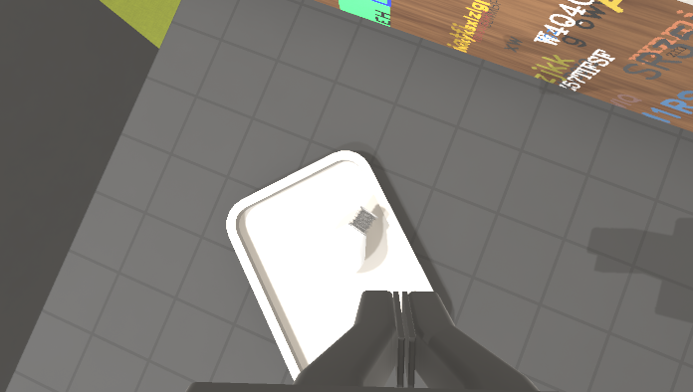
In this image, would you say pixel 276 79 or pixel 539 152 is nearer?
pixel 539 152

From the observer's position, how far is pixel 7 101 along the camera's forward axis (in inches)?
23.42

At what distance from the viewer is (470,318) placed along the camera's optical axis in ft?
0.994

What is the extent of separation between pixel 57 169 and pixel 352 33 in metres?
0.596

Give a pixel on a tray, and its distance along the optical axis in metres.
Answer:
[289, 244], 0.316 metres

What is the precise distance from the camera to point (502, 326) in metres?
0.301

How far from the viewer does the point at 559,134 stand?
12.11 inches

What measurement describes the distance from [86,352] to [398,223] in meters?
0.230

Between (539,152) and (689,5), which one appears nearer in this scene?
(689,5)

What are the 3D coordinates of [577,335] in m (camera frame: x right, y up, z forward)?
(0.144, -0.087, 0.296)

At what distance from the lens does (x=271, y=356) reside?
314mm

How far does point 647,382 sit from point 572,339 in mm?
50

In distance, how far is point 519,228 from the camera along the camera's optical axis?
0.305m

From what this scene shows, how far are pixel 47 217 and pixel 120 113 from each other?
202 mm

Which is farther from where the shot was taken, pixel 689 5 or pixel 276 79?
pixel 276 79

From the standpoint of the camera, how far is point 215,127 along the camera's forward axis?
33.2cm

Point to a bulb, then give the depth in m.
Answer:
[346, 247], 0.283 m

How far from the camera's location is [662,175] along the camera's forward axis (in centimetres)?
29.9

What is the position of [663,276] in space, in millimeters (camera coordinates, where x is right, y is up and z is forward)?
(198, -50, 293)
